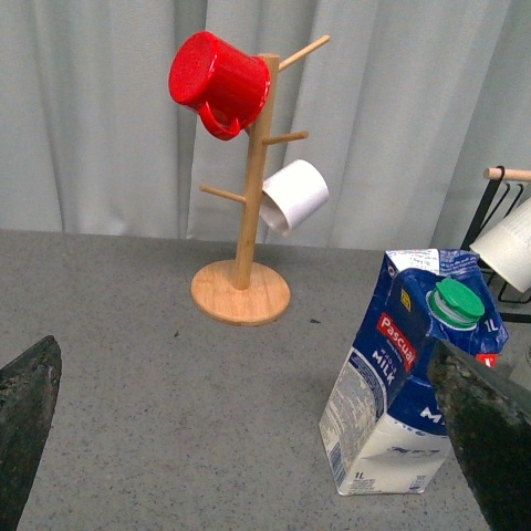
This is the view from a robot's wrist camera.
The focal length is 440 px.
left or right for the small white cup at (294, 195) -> Right.
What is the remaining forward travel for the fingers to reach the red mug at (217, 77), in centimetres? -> That'd be 32.8 cm.
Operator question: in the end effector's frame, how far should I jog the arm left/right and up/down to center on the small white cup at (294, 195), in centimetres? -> Shift 9.7 cm right and 10.7 cm down.
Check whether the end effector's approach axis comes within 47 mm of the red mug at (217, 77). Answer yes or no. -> yes
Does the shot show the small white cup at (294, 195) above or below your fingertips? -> In the shot, the small white cup at (294, 195) is above the fingertips.
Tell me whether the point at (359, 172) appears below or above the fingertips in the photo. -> In the photo, the point at (359, 172) is above the fingertips.
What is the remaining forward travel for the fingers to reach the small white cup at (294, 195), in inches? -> I'd say 15.5 in.
